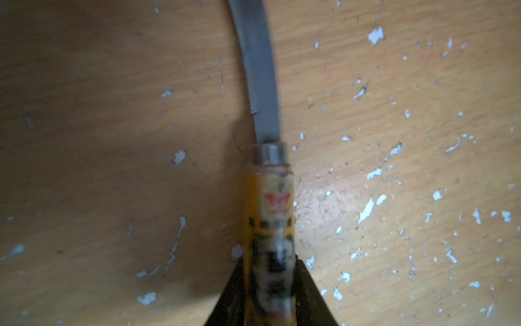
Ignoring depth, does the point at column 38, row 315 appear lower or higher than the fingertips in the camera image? Lower
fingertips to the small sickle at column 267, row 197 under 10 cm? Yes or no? Yes
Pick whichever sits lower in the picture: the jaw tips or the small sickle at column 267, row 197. The jaw tips
